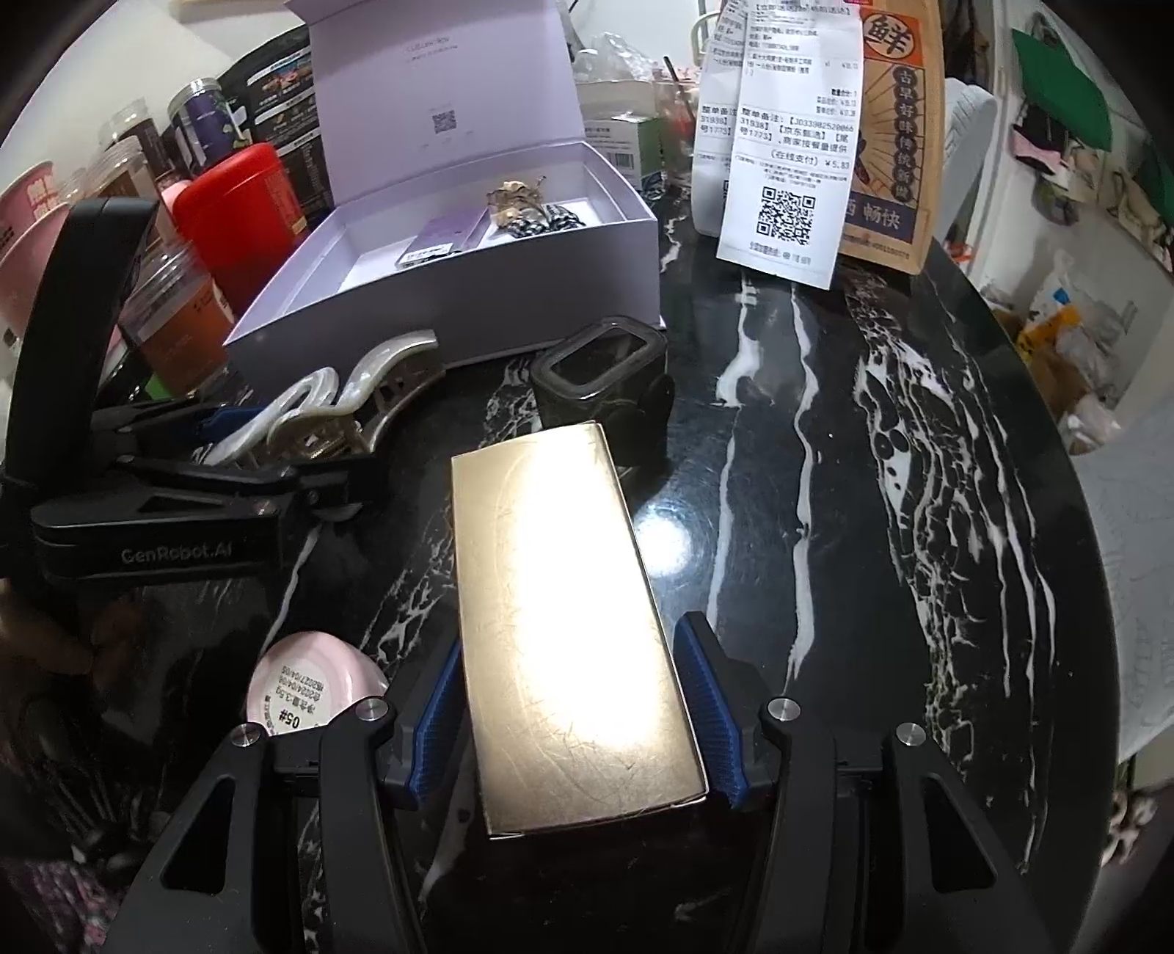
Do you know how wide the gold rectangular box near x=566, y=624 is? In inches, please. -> 1.7 in.
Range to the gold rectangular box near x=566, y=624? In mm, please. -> 94 mm.
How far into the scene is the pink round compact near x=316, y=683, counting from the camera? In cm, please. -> 10.7 cm.
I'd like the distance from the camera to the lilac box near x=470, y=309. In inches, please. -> 7.3 in.
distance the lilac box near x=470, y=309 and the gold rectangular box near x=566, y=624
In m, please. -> 0.152 m.
